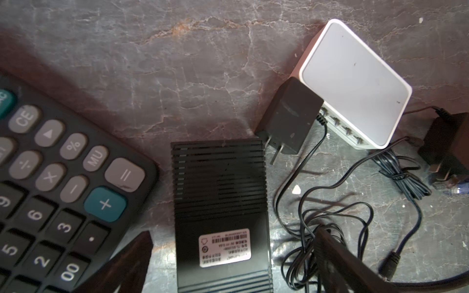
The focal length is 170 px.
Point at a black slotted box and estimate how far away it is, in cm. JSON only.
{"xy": [220, 203], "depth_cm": 11.7}
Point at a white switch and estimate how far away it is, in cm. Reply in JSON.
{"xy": [355, 83], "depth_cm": 14.5}
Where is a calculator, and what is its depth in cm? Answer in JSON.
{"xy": [51, 190], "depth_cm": 10.2}
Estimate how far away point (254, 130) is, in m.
0.150
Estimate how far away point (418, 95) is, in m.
0.187
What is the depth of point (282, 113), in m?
0.128
